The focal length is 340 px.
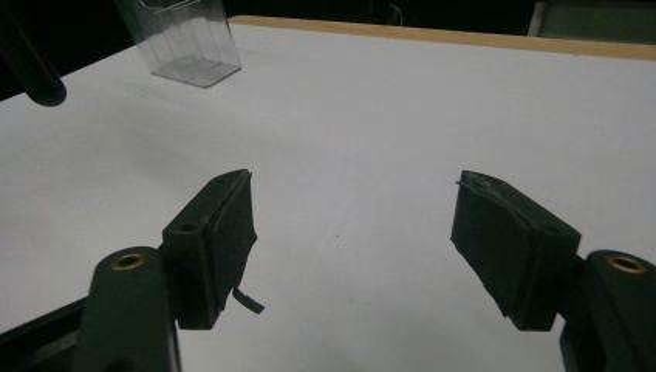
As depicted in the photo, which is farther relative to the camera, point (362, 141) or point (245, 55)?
point (245, 55)

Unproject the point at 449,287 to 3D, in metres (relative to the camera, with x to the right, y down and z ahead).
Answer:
(0.060, 0.050, 0.165)

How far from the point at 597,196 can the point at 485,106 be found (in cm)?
11.3

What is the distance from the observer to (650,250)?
0.163 meters

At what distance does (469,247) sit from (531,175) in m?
0.151

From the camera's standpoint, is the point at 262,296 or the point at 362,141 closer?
the point at 262,296

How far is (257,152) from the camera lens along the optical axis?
27.1 cm

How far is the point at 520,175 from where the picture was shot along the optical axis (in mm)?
213

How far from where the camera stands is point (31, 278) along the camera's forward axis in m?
0.204

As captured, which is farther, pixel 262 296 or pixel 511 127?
pixel 511 127

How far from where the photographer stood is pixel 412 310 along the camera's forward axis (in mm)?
159

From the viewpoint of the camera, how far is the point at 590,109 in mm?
253

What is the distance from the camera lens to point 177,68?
1.271ft

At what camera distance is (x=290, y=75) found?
374 millimetres

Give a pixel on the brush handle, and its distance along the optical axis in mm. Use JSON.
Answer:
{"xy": [36, 76], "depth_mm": 160}

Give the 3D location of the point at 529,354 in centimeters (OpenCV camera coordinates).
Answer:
(8.4, 7.0, 13.8)

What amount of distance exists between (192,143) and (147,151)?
41 mm

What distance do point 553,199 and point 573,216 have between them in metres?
0.015
